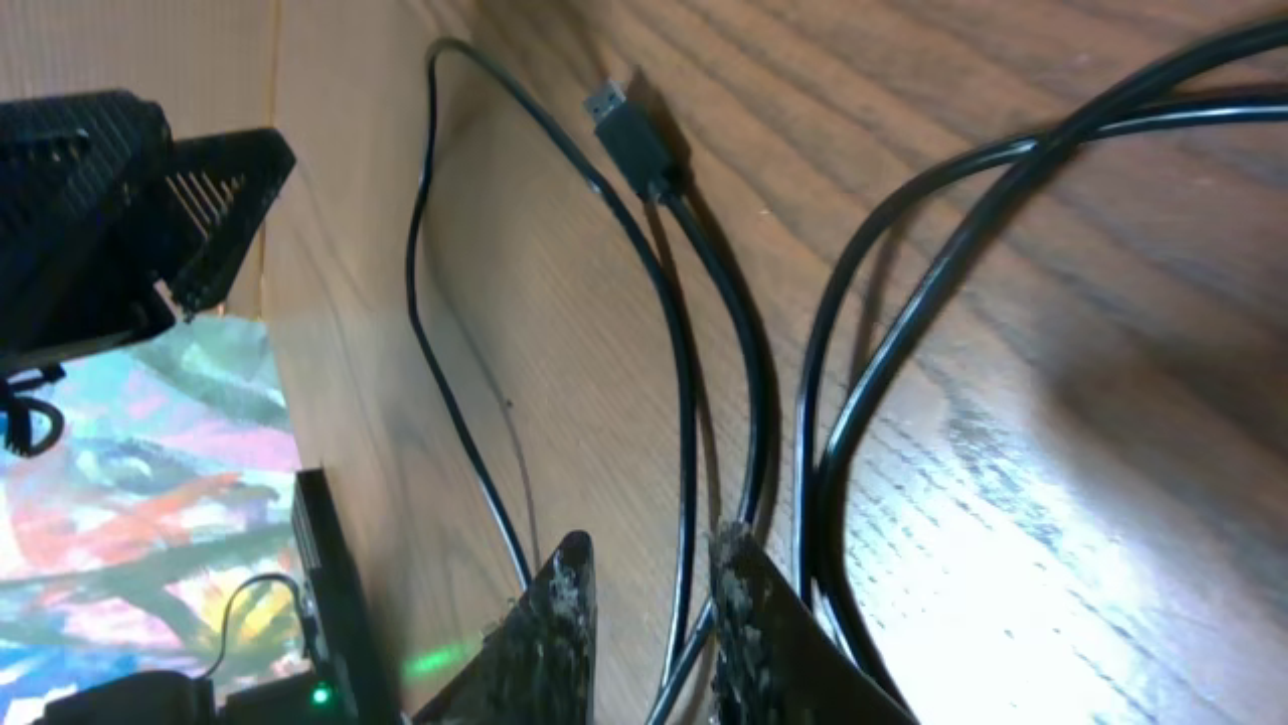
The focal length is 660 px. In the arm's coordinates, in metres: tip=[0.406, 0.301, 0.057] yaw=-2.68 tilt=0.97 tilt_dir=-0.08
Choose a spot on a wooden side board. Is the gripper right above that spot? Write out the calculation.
Wooden side board: pixel (1067, 542)
Spot straight below the gripper: (882, 531)
Offset right in the image: about 0.035 m
Offset up in the image: about 0.005 m
Image right, in the arm's axes = (cos(yaw), sin(yaw)) = (cos(-2.68), sin(-2.68)) = (-0.895, -0.445)
Image up, in the arm's axes = (-sin(yaw), cos(yaw)) = (0.445, -0.895)
Move = offset right * image right + offset up * image up = 0.035 * (-0.895, -0.445) + 0.005 * (0.445, -0.895) = (-0.029, -0.020) m
New position = tip + move = (0.406, 0.301) + (-0.029, -0.020) = (0.377, 0.281) m
Length of the move = sqrt((-0.029)^2 + (-0.020)^2) = 0.035 m
Lined up (within 0.02 m)? 0.035 >= 0.02, so no
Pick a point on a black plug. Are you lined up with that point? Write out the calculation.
Black plug: pixel (628, 133)
Spot straight below the gripper: (882, 531)
Offset right in the image: about -0.070 m
Offset up in the image: about 0.100 m
Image right, in the arm's axes = (cos(yaw), sin(yaw)) = (cos(-2.68), sin(-2.68)) = (-0.895, -0.445)
Image up, in the arm's axes = (-sin(yaw), cos(yaw)) = (0.445, -0.895)
Move = offset right * image right + offset up * image up = -0.070 * (-0.895, -0.445) + 0.100 * (0.445, -0.895) = (0.107, -0.058) m
New position = tip + move = (0.406, 0.301) + (0.107, -0.058) = (0.513, 0.243) m
Length of the move = sqrt(0.107^2 + (-0.058)^2) = 0.122 m
Lined up (within 0.02 m)? 0.122 >= 0.02, so no
